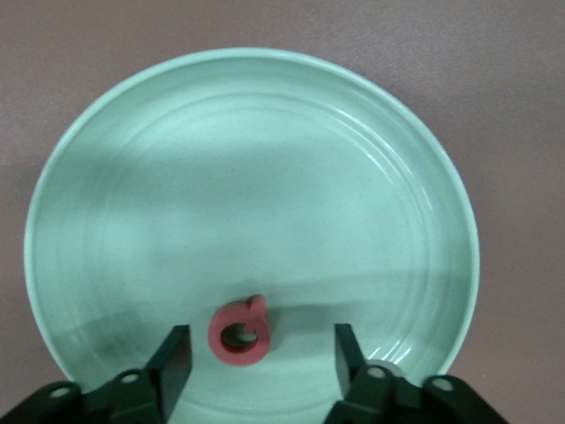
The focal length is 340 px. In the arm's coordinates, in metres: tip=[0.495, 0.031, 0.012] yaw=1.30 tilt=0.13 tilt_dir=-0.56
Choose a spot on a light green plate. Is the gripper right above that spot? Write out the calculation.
Light green plate: pixel (265, 116)
Going straight down, the gripper lands at: (263, 329)
Error right in the image ≈ 0.003 m
Error up in the image ≈ 0.102 m
Image right, in the arm's axes = (cos(yaw), sin(yaw)) = (cos(1.30), sin(1.30)) = (0.267, 0.964)
Image up, in the arm's axes = (-sin(yaw), cos(yaw)) = (-0.964, 0.267)
Move = error right × image right + error up × image up = 0.003 × (0.267, 0.964) + 0.102 × (-0.964, 0.267) = (-0.098, 0.030) m
New position = tip + move = (0.495, 0.031) + (-0.098, 0.030) = (0.397, 0.061) m
Distance to move = √((-0.098)² + 0.030²) = 0.102 m
Lined up (within 0.02 m)? 0.102 ≥ 0.02, so no
